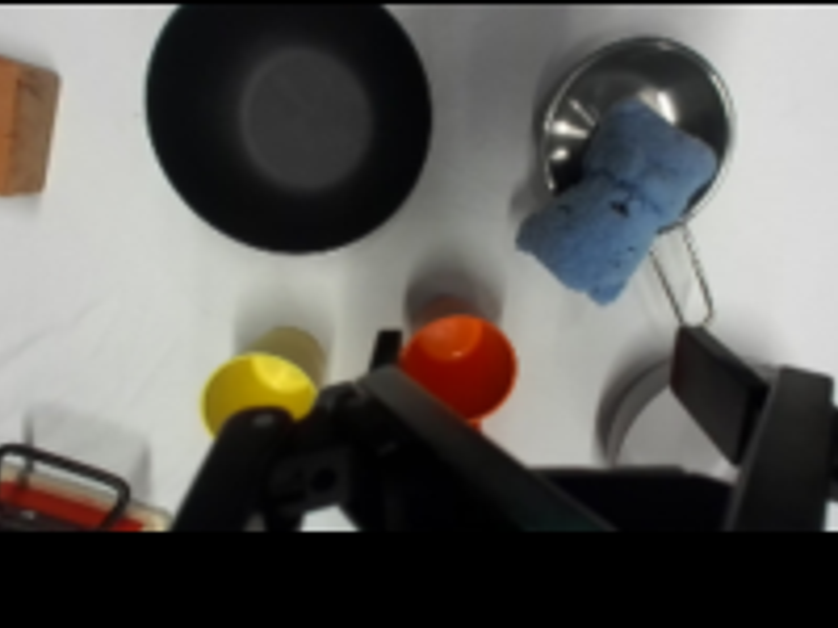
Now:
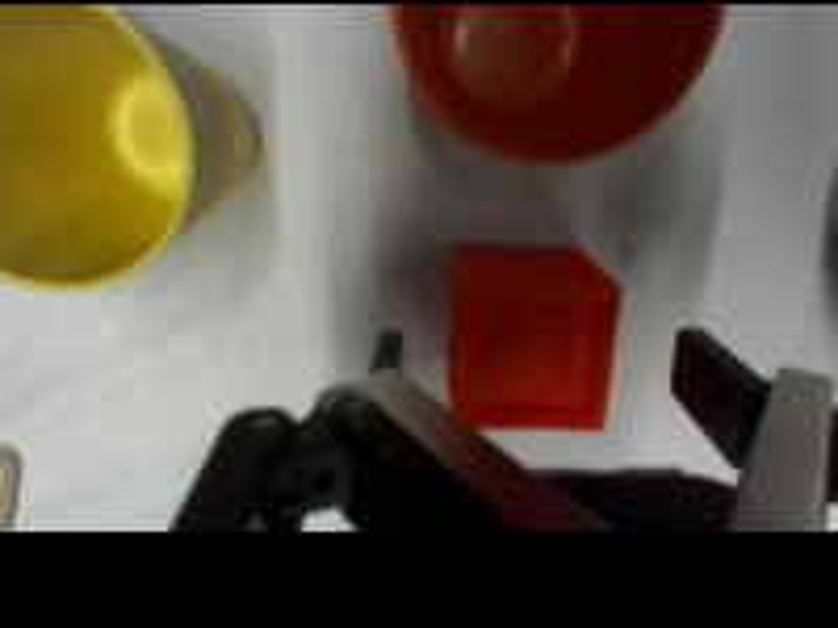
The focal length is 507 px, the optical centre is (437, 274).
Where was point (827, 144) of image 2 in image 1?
[593, 378]
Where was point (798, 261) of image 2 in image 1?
[583, 429]
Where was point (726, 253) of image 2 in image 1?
[548, 424]
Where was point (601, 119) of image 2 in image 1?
[477, 391]
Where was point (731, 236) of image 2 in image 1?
[550, 416]
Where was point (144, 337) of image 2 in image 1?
hidden
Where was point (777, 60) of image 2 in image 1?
[568, 342]
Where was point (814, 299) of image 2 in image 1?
[592, 447]
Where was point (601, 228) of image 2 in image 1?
hidden
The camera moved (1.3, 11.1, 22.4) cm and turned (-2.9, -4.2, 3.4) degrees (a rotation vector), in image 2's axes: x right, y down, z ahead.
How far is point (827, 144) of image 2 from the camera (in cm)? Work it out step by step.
In image 1: (593, 378)
Lens distortion: small
With the camera's turn undone = (593, 378) rotated by (2.9, 4.2, -3.4) degrees = (638, 343)
Parallax in y = 343 - 144 = 199 px
Pixels from centre = 343 - 274 = 69 px
Depth = (focal length * move down - pixels from centre * move ahead) / parallax = (507 * 11.1 - 69 * 22.4) / 199 = (5627.7 - 1545.6) / 199 = 4082.1 / 199 = 20.5 cm
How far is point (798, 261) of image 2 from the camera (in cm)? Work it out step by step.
In image 1: (583, 429)
Lens distortion: small
With the camera's turn undone = (583, 429) rotated by (2.9, 4.2, -3.4) degrees = (630, 395)
Parallax in x = 630 - 798 = -168 px
Pixels from centre = 630 - 437 = 193 px
Depth = (focal length * move right - pixels from centre * move ahead) / parallax = (507 * 1.3 - 193 * 22.4) / (-168) = (659.1 - 4323.2) / (-168) = -3664.1 / (-168) = 21.8 cm
